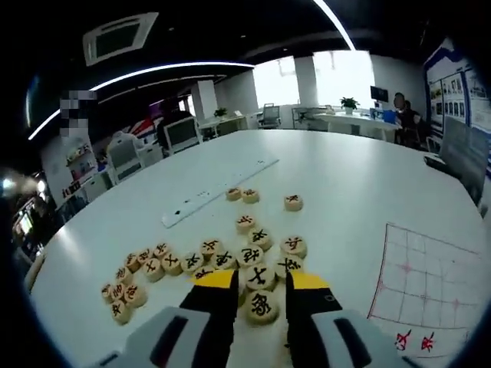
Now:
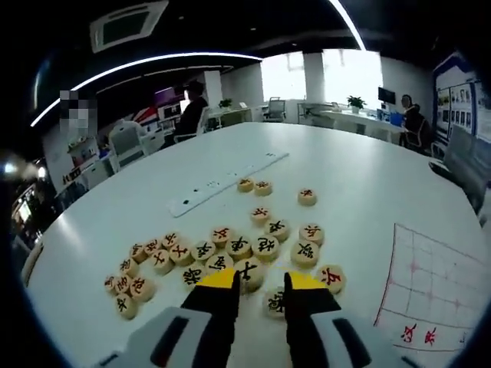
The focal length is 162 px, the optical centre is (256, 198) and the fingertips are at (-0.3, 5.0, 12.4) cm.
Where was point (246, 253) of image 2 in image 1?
[232, 265]
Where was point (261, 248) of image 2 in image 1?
[246, 259]
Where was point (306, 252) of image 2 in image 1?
[288, 261]
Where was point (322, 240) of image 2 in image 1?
[305, 251]
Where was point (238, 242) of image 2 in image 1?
[224, 257]
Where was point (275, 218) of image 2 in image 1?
[259, 226]
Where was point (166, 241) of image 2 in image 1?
[157, 251]
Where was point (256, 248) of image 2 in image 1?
[241, 260]
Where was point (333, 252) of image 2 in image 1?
[317, 259]
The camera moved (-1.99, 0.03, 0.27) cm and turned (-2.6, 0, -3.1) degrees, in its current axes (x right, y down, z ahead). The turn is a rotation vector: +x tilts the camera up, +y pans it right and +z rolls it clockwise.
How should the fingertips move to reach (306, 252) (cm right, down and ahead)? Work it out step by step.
Match in image 1: (288, 261)
Lens distortion: small
Without the rotation = (288, 261) rotated by (2.6, 0, 3.1) degrees = (284, 254)
Shift in x = 284 - 306 = -22 px
Pixels from centre = 284 - 256 = 28 px
Depth = (focal length * move right - pixels from centre * move ahead) / shift = (162 * (-1.99) - 28 * 0.27) / (-22) = (-322.38 - 7.56) / (-22) = -329.94 / (-22) = 15.0 cm
Right of the camera ≈ 5.0 cm
Down from the camera ≈ 5.4 cm
From the fingertips = (right, down, depth) - fingertips = (5.0, 5.4, 15.0) - (-0.3, 5.0, 12.4) = (5.3, 0.4, 2.6) cm
Is that point where the fingertips would close? no
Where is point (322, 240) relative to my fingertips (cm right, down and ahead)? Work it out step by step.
Match in image 1: (305, 251)
Lens distortion: too large to triangulate
Depth ≈ 15.9 cm
Right of the camera ≈ 7.0 cm
Down from the camera ≈ 4.5 cm
From the fingertips = (right, down, depth) - fingertips = (7.0, 4.5, 15.9) - (-0.3, 5.0, 12.4) = (7.3, -0.5, 3.5) cm
Is that point where the fingertips would close? no
